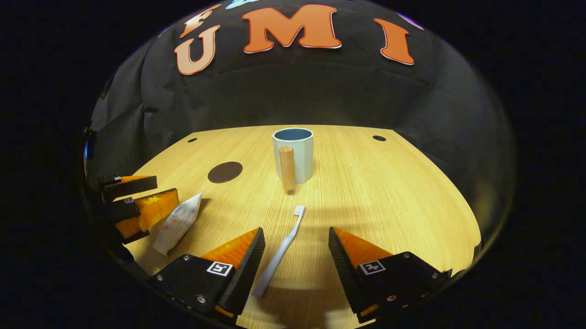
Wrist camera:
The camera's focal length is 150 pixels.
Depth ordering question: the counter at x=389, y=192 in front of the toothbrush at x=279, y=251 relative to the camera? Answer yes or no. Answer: no
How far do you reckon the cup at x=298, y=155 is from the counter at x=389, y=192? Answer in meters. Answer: Taking depth into account, the cup at x=298, y=155 and the counter at x=389, y=192 are 0.196 meters apart.
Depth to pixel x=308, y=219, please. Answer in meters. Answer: Pixel x=308, y=219 lies at roughly 0.212 meters from the camera.
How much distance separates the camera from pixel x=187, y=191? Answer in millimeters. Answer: Relative to the camera, pixel x=187, y=191 sits at a depth of 282 millimeters.
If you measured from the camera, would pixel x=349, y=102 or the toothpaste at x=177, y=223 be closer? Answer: When pixel x=349, y=102 and the toothpaste at x=177, y=223 are compared by distance to the camera, the closer is the toothpaste at x=177, y=223.
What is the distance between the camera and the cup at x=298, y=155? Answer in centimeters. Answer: The cup at x=298, y=155 is at a depth of 25.6 centimeters.
